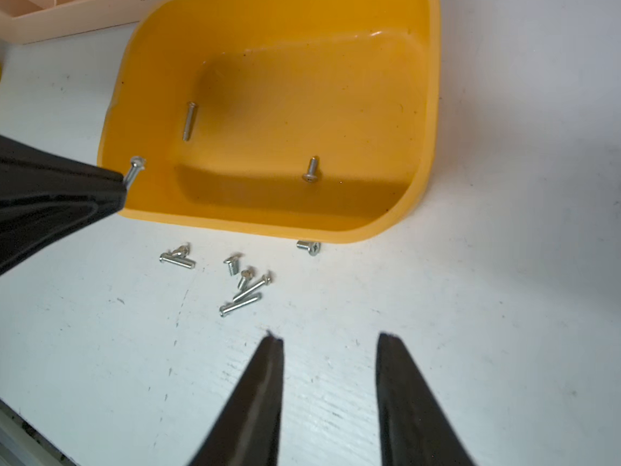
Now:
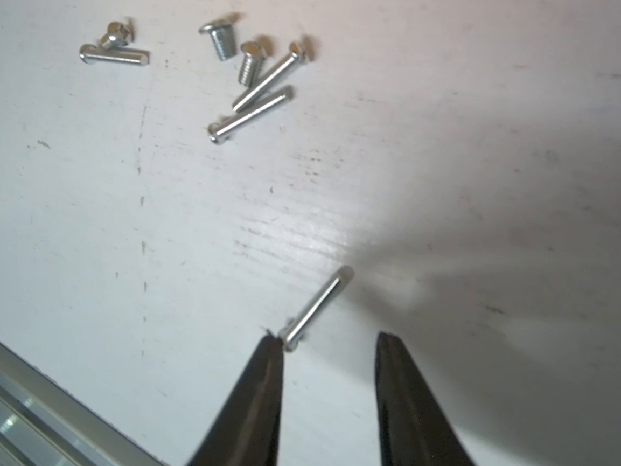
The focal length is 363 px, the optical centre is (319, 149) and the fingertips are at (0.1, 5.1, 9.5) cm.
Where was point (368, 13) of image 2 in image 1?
[296, 267]
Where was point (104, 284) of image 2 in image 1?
[138, 395]
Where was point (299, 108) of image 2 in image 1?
[263, 304]
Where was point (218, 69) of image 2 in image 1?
[228, 279]
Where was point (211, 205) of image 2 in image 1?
[213, 349]
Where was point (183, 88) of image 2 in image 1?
[209, 284]
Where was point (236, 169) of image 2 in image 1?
[229, 331]
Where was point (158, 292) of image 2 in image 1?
[173, 401]
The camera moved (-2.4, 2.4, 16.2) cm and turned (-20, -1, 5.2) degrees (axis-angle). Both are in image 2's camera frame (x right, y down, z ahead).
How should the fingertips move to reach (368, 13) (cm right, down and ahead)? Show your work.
Match in image 1: (296, 267)
Lens distortion: small, but non-square pixels can throw off triangulation
Depth by eye ≈ 10.8 cm
Right of the camera ≈ 1.5 cm
Down from the camera ≈ -3.8 cm
From the fingertips = (right, down, depth) - fingertips = (1.5, -3.8, 10.8) - (0.1, 5.1, 9.5) = (1.4, -8.9, 1.3) cm
Would the fingertips close on that exact spot? no
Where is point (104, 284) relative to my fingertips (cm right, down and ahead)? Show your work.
Match in image 1: (138, 395)
Lens distortion: small, but non-square pixels can throw off triangulation
Depth by eye ≈ 16.7 cm
Right of the camera ≈ -9.9 cm
Down from the camera ≈ 5.8 cm
From the fingertips = (right, down, depth) - fingertips = (-9.9, 5.8, 16.7) - (0.1, 5.1, 9.5) = (-10.0, 0.7, 7.2) cm
Would the fingertips close on that exact spot? no
